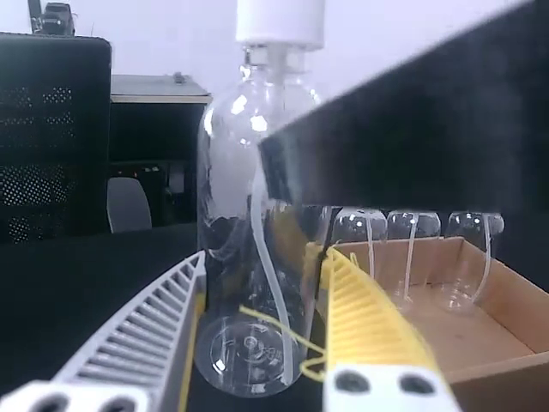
Let me know the depth of the surface at (x=107, y=299). (Unit: centimeters)
Answer:
37.5 centimeters.
Need depth of the surface at (x=321, y=268) from the camera. (Unit: centimeters)
Answer:
12.6 centimeters.
The surface at (x=445, y=343) from the surface at (x=321, y=268), distance (centimeters)?
Answer:
26.1 centimeters.
distance the surface at (x=198, y=54) and the surface at (x=178, y=33)
(Unit: centimeters)
Answer:
12.2 centimeters.
Need to know if the surface at (x=273, y=174) is further from the camera than the surface at (x=445, y=343). Return a boolean.
Answer:
False
What's the distance to the surface at (x=278, y=261) from the camera position (centimeters)?
Answer:
11.6 centimeters.
